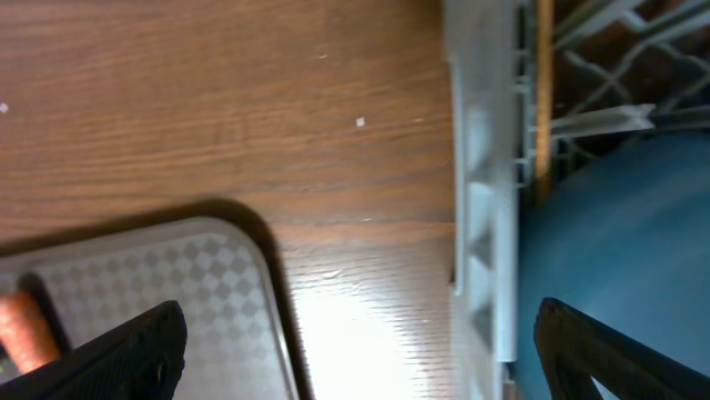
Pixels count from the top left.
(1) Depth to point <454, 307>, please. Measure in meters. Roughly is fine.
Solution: It's about 0.26 meters away.
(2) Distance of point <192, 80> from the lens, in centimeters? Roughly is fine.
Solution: Estimated at 27 centimeters.
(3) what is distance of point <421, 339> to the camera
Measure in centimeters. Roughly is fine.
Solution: I'd estimate 27 centimeters.
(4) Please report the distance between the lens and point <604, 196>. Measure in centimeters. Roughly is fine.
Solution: Close to 17 centimeters.
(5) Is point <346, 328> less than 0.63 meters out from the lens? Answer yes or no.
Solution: yes
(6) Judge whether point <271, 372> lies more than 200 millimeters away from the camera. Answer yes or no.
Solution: yes
